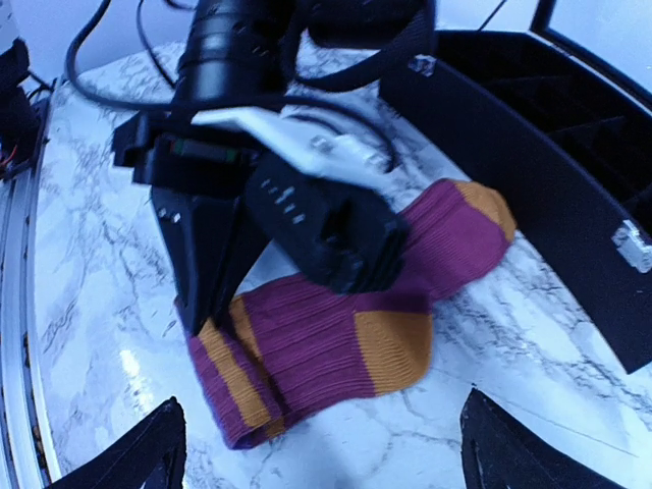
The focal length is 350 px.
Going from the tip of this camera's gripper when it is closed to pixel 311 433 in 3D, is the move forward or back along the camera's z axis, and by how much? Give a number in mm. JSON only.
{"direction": "forward", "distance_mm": 64}

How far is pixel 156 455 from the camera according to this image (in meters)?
0.071

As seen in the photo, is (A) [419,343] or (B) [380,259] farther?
(A) [419,343]

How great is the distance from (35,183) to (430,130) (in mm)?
405

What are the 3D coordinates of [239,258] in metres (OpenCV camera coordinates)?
(-0.037, 0.008, 0.164)

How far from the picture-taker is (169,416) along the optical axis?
0.268 ft

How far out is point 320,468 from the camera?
0.480ft

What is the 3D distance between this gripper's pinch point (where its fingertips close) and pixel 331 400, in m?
0.079

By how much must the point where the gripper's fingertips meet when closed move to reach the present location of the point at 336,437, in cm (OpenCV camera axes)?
(0.8, 4.5, 6.2)

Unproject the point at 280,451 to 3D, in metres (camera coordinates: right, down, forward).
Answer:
(-0.018, 0.103, 0.151)

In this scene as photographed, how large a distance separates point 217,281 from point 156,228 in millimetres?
110

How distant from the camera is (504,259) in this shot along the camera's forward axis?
0.222 meters

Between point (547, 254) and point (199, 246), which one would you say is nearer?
point (199, 246)

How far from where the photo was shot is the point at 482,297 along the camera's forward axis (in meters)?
0.204

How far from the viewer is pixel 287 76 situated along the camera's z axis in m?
0.160

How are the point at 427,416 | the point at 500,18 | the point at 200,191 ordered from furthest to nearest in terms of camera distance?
the point at 500,18 → the point at 427,416 → the point at 200,191

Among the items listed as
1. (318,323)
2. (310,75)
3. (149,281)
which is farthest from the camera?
(310,75)

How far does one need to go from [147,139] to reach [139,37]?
0.593m

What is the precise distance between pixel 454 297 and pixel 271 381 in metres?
0.120

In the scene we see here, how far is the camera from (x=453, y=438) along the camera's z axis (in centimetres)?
15.2

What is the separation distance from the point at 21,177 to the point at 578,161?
558mm

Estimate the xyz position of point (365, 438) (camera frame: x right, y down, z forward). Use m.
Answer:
(0.024, 0.098, 0.155)

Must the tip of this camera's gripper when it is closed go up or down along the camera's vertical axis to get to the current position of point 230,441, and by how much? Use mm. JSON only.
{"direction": "down", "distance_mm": 38}

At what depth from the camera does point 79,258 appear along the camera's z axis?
0.225 metres

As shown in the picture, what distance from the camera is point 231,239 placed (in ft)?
0.513

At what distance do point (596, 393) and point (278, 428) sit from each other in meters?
0.193
